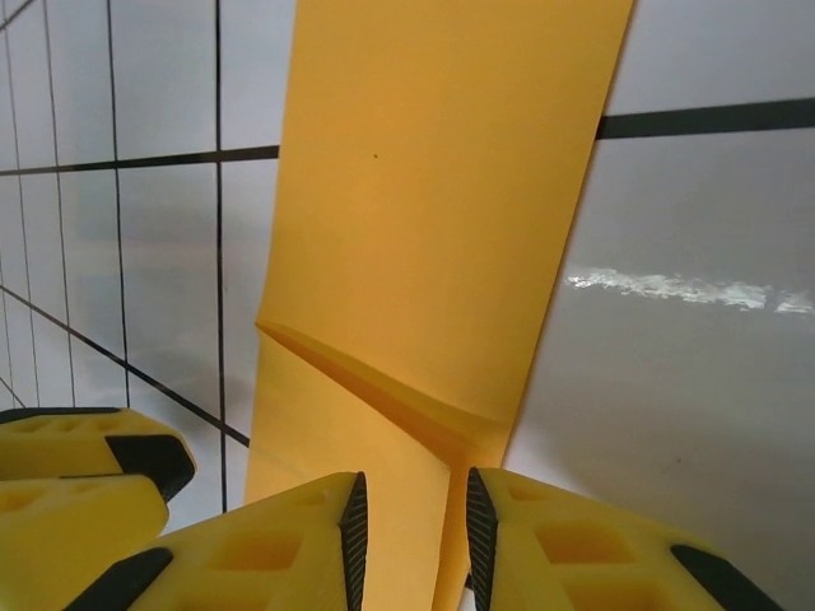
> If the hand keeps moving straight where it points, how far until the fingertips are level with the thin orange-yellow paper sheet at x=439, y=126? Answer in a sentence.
In the gripper's forward direction, the gap from the tips to the thin orange-yellow paper sheet at x=439, y=126 measures 0.048 meters.
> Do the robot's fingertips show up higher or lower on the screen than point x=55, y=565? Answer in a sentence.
The robot's fingertips are higher in the photo.
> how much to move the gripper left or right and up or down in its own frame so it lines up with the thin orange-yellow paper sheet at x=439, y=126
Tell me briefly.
Move the gripper 0.005 meters right and 0.059 meters up.
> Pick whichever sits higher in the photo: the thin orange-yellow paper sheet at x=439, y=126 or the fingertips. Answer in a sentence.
In the photo, the thin orange-yellow paper sheet at x=439, y=126 appears higher than the fingertips.
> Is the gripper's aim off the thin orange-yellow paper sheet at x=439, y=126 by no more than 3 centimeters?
No.
